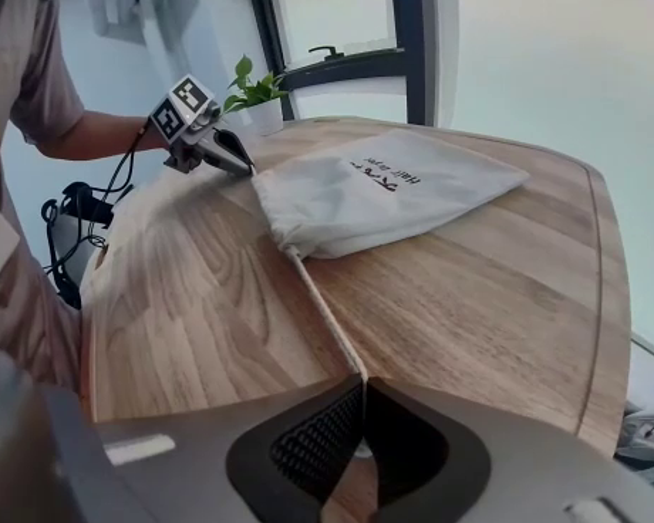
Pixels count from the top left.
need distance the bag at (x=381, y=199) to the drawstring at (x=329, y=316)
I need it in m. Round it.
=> 0.13
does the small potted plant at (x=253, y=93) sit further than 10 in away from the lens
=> Yep.
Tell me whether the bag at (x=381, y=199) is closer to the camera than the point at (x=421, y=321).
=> Nope.
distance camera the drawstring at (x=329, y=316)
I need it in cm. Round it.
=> 14
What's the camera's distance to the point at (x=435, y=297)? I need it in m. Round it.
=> 0.13
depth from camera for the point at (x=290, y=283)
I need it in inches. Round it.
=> 7
